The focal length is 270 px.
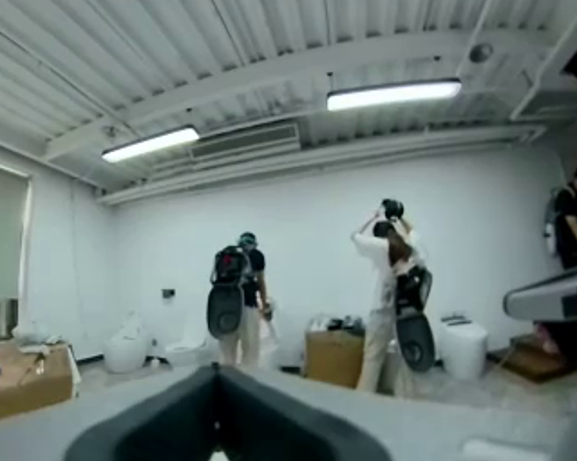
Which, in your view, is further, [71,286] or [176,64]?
[71,286]

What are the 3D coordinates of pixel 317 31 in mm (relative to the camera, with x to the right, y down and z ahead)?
(286, -1433, 1788)

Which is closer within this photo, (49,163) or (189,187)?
(49,163)

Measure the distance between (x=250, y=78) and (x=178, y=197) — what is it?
206.5 cm

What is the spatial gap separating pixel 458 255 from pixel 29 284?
4780 mm

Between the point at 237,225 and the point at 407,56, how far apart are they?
243.4cm

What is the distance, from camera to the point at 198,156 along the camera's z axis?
2.816m

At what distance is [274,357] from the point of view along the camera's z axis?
8.408 ft

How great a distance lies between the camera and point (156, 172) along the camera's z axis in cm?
316.8

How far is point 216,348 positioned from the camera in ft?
8.836

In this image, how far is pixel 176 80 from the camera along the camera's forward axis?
195.1 cm

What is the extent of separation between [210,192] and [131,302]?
6.256 feet

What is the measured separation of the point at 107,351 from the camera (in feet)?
8.073

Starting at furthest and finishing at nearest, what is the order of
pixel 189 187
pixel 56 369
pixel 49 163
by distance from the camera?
1. pixel 189 187
2. pixel 49 163
3. pixel 56 369

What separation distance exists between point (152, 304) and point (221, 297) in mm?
1861

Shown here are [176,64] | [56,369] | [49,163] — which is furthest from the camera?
[49,163]

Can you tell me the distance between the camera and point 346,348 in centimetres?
222.3

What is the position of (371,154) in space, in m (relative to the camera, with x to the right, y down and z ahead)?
(0.909, -0.802, 2.962)

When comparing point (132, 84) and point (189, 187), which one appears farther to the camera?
point (189, 187)

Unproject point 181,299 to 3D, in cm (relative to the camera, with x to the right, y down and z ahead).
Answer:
(-131.4, 88.8, 318.9)

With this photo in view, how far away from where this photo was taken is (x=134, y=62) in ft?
5.359

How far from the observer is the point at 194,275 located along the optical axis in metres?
3.235

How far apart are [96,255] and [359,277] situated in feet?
11.035
